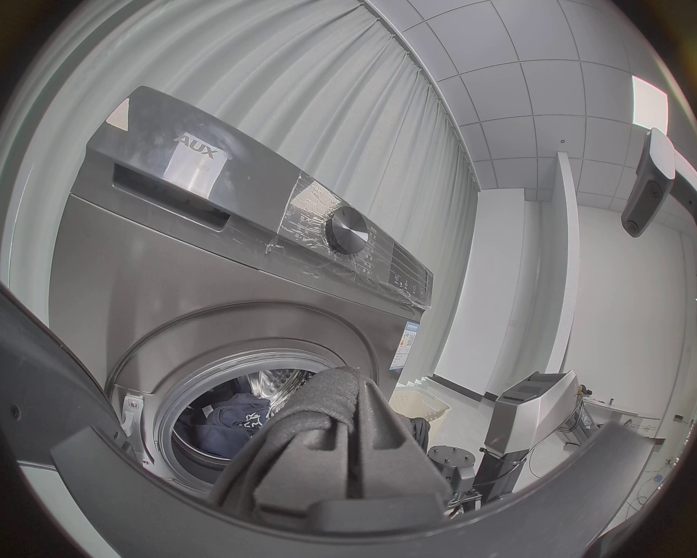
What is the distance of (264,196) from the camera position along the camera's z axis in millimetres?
168

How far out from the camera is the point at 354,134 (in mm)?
903

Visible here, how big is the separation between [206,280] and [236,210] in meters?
0.071

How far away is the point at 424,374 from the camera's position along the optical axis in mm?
2010

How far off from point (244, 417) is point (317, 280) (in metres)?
0.421

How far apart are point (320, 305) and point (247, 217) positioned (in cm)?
13.5

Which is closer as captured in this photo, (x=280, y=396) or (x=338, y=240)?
(x=338, y=240)

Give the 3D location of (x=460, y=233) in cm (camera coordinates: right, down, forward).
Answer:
(133.9, -53.2, 202.5)

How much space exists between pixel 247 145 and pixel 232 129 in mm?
23

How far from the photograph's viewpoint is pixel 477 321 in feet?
6.793

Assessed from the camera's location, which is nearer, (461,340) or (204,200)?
(204,200)

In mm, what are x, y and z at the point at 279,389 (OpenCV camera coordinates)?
(-220, 352, 522)

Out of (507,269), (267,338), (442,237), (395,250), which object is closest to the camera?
(267,338)

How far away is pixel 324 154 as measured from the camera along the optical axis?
0.818 meters

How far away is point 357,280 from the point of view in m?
0.268

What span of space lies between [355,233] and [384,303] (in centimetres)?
14.3

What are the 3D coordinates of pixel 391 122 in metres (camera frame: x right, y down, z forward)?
(0.300, -1.082, 1.064)

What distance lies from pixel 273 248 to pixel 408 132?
5.131ft

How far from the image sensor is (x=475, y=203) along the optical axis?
95.11 inches

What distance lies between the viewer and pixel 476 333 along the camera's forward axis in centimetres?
203.8

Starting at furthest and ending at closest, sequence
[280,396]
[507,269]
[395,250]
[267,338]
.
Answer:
1. [507,269]
2. [280,396]
3. [395,250]
4. [267,338]

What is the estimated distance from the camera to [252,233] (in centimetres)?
16.8

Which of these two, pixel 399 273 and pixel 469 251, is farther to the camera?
pixel 469 251
